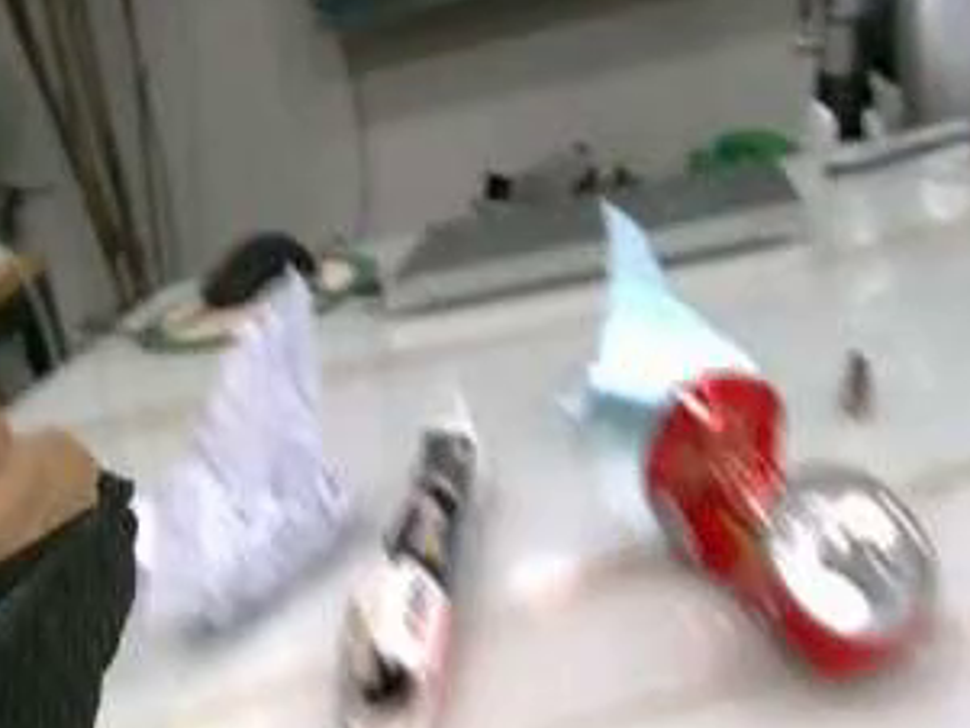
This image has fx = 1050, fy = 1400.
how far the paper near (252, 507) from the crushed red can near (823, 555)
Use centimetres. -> Approx. 24.1 cm.
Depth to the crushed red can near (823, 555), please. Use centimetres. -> Approx. 31.7 cm.
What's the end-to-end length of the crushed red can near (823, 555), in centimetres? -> Approx. 11.1 cm.
